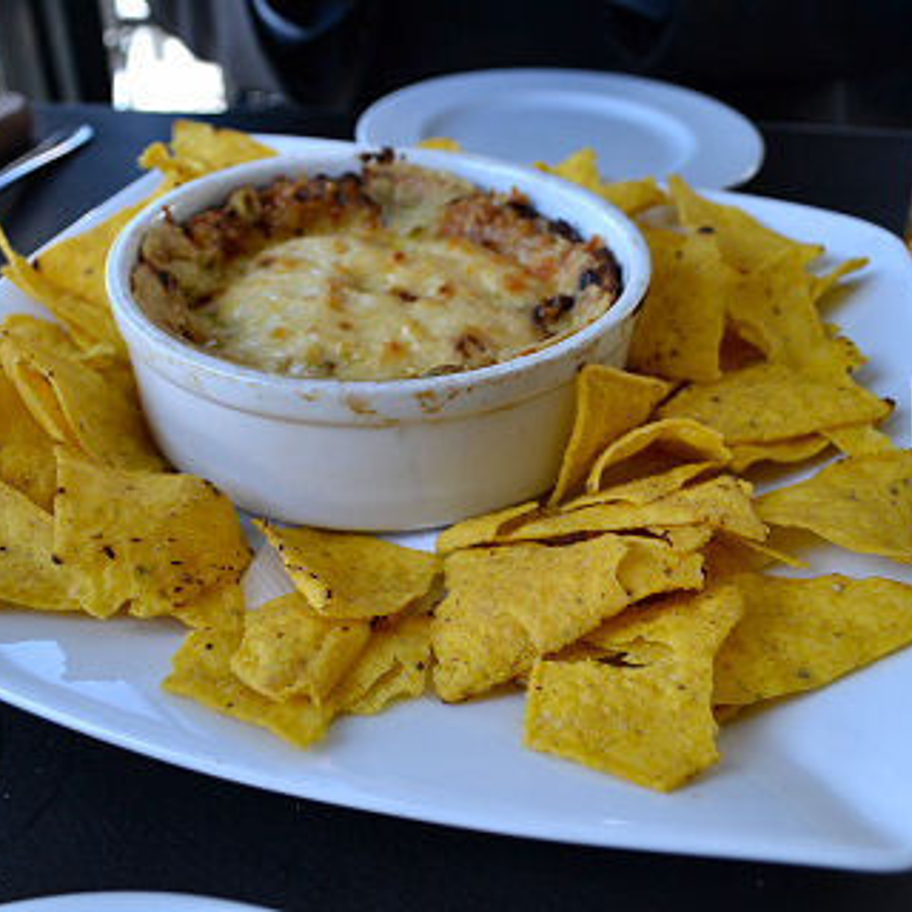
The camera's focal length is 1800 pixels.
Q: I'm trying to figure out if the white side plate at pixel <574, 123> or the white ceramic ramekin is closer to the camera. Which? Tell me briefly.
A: I'd say the white ceramic ramekin.
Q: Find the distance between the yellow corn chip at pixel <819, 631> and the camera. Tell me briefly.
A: I'd say 44.1 cm.
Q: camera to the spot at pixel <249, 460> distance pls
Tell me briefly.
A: It's 49.4 cm away.
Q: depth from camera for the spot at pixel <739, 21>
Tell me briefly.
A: About 89.7 cm.
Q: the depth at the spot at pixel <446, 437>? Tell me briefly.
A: 48.4 cm from the camera.
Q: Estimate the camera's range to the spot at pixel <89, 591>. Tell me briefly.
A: Its depth is about 44.5 cm.
